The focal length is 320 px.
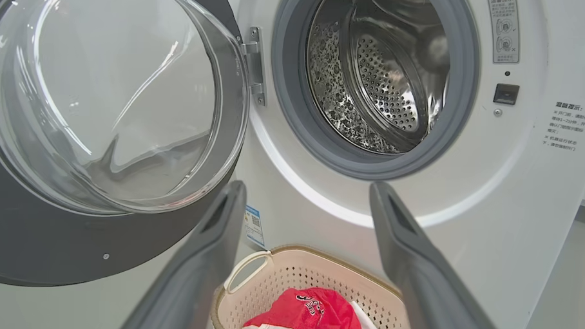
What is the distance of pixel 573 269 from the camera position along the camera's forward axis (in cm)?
72.1

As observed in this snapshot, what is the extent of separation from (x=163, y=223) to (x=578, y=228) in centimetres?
105.5

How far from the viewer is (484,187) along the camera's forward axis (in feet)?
1.312

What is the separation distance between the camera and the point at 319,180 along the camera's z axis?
572 mm

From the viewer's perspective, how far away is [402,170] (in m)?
0.474

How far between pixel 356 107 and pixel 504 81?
204 millimetres

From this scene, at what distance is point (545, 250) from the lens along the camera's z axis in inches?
14.51

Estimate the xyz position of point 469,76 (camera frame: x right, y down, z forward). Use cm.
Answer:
(20.6, -10.2, 37.5)

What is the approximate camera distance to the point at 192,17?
418 mm

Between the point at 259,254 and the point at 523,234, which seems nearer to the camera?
the point at 523,234

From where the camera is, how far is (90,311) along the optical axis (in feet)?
2.315

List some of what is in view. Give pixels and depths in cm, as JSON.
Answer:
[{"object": "steel drum", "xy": [379, 73], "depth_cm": 49.5}, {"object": "grey gasket", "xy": [296, 123], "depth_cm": 56.2}]

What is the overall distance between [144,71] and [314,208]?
351 millimetres

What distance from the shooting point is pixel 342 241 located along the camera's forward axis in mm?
576

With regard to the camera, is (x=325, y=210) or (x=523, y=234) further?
(x=325, y=210)

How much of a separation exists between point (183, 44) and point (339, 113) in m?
0.254

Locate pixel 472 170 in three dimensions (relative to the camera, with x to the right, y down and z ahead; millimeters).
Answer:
(233, 9, 410)
